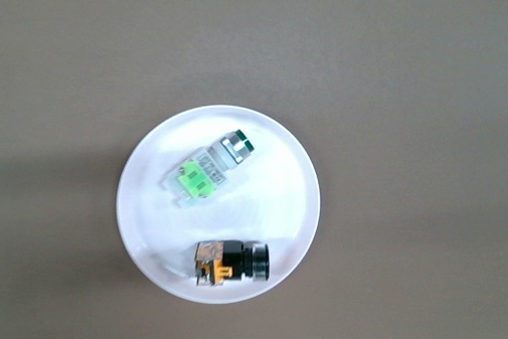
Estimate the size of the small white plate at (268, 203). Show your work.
True size ~ 18.5 cm
Opposite edges: (117, 204), (319, 204)
Size in the image = 319 - 117 = 202 px
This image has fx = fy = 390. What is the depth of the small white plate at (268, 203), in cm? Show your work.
Depth = focal length * true size / size in the image = 390 * 18.5 / 202 = 35.7 cm
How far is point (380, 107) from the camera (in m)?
0.363
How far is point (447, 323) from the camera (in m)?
0.427
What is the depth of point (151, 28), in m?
0.328
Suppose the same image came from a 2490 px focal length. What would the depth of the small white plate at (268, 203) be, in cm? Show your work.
Depth = focal length * true size / size in the image = 2490 * 18.5 / 202 = 228.0 cm
